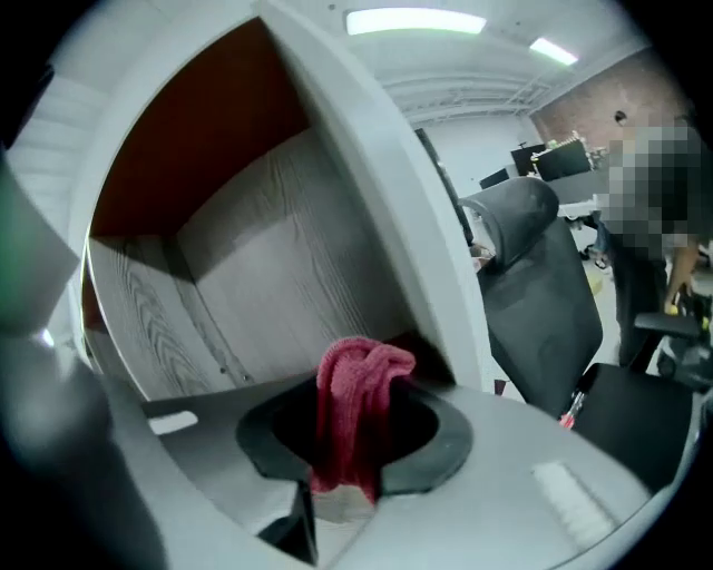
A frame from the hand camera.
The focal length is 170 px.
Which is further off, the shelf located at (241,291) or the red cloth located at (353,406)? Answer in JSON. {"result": "shelf"}
